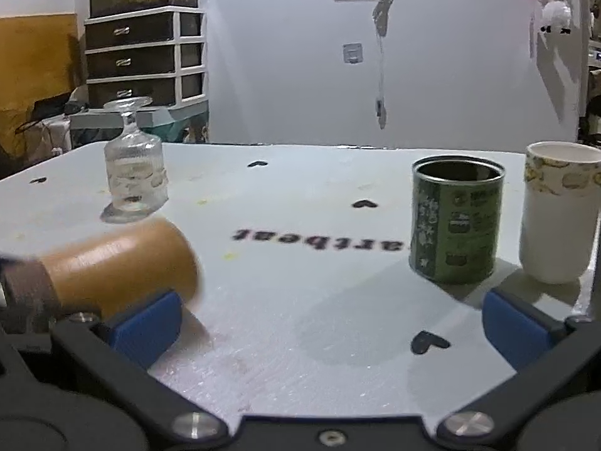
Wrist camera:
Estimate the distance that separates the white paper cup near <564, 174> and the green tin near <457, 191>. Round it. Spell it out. Eight centimetres
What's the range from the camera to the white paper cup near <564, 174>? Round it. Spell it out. Twenty-nine centimetres
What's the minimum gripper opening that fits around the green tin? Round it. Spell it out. Six centimetres
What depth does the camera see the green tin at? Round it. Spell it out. Thirty-two centimetres
